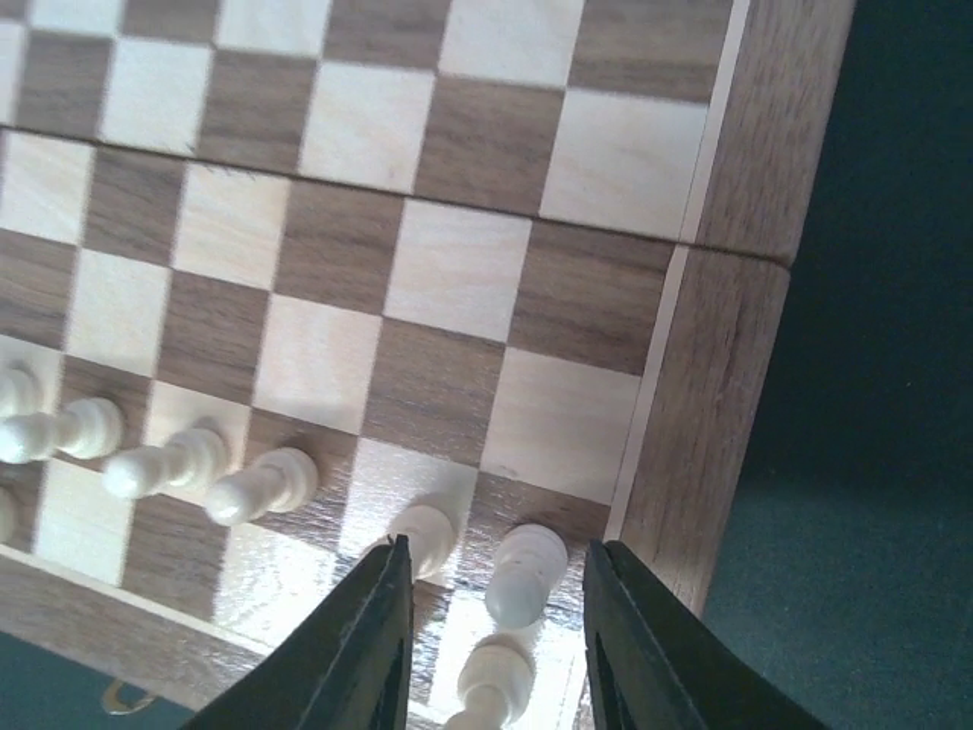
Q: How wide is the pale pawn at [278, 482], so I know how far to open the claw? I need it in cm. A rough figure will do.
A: 1
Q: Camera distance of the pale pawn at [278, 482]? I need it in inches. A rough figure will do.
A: 5
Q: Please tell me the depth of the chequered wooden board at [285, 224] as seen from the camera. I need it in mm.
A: 147
